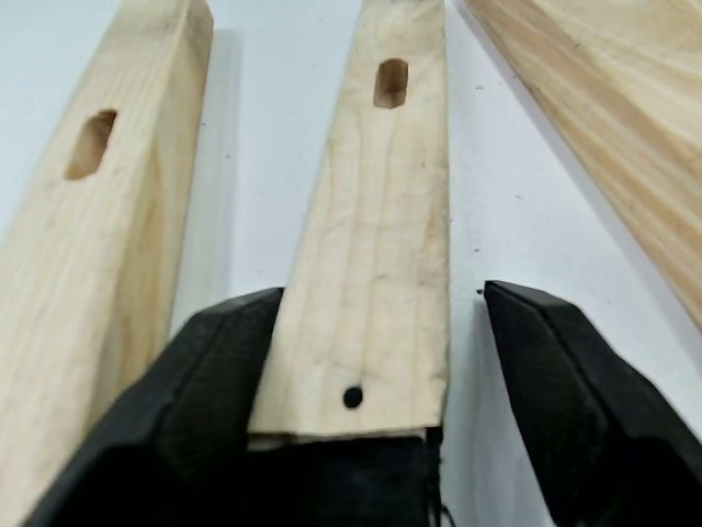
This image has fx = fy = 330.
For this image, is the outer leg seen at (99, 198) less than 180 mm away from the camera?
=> yes
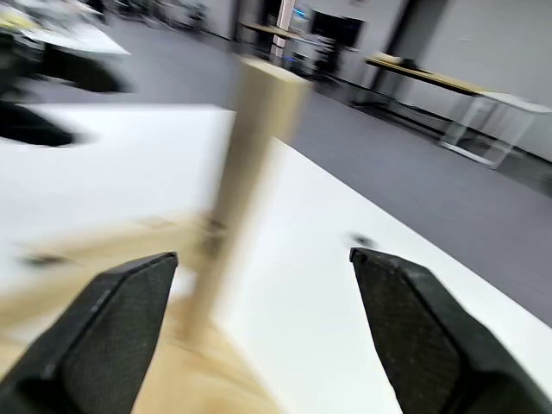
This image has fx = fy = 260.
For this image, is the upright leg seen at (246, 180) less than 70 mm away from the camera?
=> no
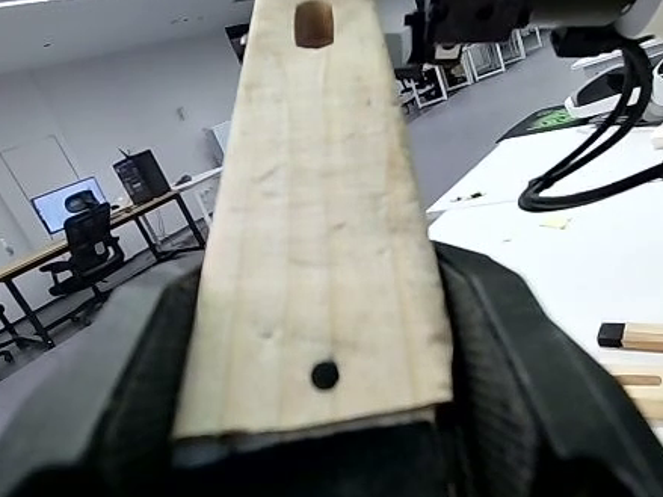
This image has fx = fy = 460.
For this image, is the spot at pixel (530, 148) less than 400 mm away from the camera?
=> no
